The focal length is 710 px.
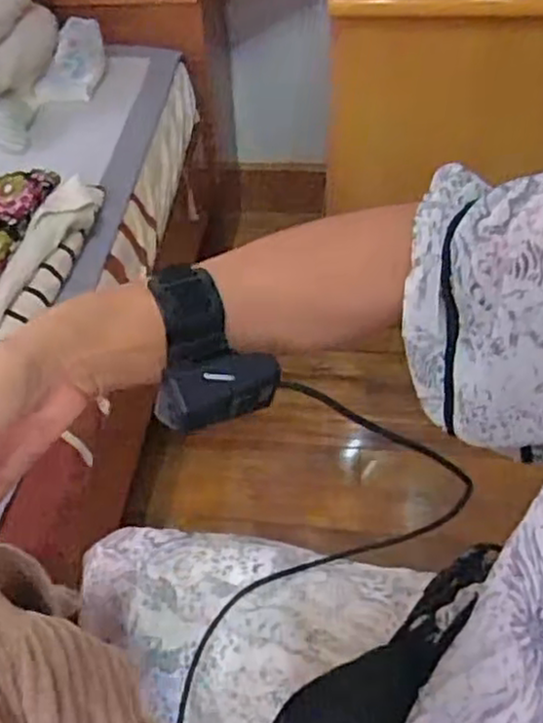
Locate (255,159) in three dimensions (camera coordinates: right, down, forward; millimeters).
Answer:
(-39, -456, 1639)

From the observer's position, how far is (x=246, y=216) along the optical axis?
1.769 meters

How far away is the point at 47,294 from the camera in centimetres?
84.4

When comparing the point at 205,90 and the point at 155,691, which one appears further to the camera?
the point at 205,90

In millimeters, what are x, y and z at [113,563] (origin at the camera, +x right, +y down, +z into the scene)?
(-150, 191, 657)

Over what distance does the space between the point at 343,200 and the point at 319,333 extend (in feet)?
2.840

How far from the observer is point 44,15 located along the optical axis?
116.8cm

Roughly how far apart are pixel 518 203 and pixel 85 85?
994 mm

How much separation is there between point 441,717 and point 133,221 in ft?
2.736

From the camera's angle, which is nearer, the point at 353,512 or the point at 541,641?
the point at 541,641

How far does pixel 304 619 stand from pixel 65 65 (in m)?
0.968

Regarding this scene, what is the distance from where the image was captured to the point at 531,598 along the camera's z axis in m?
0.287

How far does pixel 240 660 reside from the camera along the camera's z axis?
1.909ft

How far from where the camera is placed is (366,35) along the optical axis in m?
0.978

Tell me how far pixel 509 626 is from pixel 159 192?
36.54 inches

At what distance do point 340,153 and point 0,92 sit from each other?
1.745 feet

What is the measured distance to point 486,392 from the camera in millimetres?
402

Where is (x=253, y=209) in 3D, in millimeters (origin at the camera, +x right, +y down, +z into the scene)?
(-46, -368, 1753)

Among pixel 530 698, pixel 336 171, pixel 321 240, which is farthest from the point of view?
pixel 336 171

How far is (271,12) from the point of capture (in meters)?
1.357

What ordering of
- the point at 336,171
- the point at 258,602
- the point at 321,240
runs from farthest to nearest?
the point at 336,171 > the point at 258,602 > the point at 321,240

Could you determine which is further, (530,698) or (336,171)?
(336,171)

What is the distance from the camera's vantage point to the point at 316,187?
1739 millimetres
